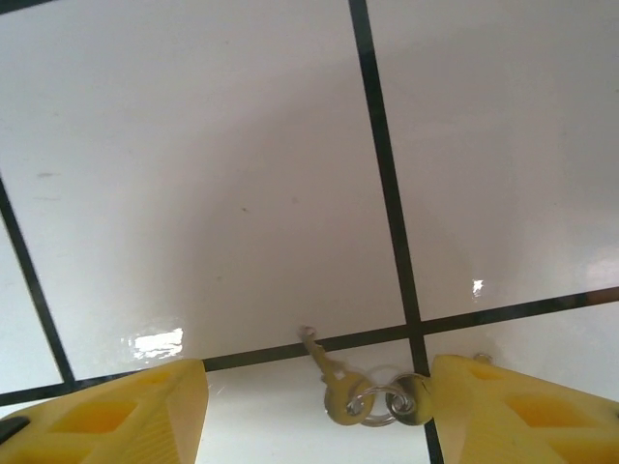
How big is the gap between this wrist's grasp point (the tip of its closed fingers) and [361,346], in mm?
16

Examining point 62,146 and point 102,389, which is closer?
point 102,389

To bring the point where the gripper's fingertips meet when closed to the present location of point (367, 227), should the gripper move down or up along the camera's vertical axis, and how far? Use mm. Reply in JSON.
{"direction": "up", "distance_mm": 36}

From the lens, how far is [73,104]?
0.09 metres

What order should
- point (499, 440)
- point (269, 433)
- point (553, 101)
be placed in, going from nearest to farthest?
point (499, 440) → point (553, 101) → point (269, 433)

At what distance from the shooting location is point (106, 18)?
0.09m

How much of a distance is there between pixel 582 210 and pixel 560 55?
3.7 cm

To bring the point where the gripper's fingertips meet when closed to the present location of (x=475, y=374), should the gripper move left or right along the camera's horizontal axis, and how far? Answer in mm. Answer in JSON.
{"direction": "right", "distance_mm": 32}

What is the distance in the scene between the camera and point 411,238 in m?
0.10

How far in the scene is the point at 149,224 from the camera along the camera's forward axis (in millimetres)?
98

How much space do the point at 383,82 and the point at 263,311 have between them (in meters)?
0.07

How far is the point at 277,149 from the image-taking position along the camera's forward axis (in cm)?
9.3

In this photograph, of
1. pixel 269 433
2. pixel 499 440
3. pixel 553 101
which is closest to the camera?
pixel 499 440

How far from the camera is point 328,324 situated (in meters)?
0.10

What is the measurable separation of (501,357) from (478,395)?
0.04 meters

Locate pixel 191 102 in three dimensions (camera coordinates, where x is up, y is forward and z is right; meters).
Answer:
(0.032, 0.092, -0.028)

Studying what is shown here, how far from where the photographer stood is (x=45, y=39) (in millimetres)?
90

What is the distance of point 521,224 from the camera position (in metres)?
0.09

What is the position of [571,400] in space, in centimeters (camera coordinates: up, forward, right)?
(-2.9, 6.7, 4.6)

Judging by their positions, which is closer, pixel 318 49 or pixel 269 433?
pixel 318 49

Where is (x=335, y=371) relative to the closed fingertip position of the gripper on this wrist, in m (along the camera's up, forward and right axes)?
(-0.003, 0.011, 0.005)

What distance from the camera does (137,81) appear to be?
9.1 cm

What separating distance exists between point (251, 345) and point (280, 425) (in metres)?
0.03

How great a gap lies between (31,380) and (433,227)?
12.1 centimetres

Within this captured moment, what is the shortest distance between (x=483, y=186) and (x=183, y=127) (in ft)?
0.24

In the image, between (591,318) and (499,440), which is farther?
(591,318)

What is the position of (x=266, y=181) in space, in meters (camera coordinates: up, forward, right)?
(0.014, 0.095, -0.011)
